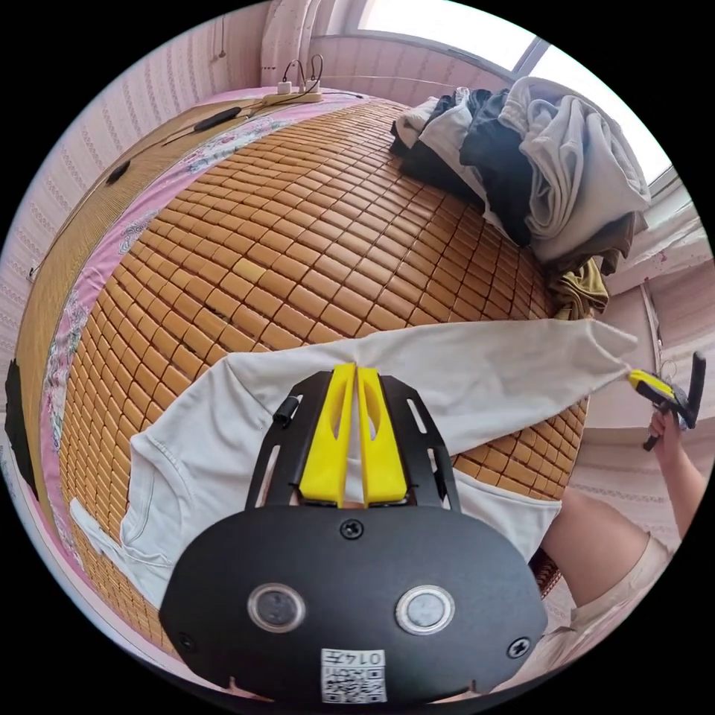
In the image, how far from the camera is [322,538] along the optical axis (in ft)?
0.140

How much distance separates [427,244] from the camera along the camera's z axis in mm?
255

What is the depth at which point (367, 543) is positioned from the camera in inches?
1.66

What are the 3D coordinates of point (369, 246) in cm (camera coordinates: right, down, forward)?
(1.0, -14.8, 23.9)

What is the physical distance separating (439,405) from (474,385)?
0.051m

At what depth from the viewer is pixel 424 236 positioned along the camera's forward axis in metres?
0.257

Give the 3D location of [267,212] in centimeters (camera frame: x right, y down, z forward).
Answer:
(-13.1, -21.1, 22.8)

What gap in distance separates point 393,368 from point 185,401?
0.711ft

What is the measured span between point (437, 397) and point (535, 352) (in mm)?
173

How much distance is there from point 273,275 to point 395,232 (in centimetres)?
17.1

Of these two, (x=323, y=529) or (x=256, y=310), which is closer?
(x=323, y=529)

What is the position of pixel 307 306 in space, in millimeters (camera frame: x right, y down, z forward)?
(-57, -62, 213)

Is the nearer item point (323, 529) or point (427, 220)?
point (323, 529)

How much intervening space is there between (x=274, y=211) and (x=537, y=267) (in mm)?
466

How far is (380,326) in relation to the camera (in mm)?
220

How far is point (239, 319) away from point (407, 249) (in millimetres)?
221

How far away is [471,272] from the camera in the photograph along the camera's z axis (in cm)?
25.8

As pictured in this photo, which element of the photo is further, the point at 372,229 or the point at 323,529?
the point at 372,229

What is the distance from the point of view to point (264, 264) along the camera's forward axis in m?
0.215

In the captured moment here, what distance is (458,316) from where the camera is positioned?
9.37 inches

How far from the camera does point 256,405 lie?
182 millimetres
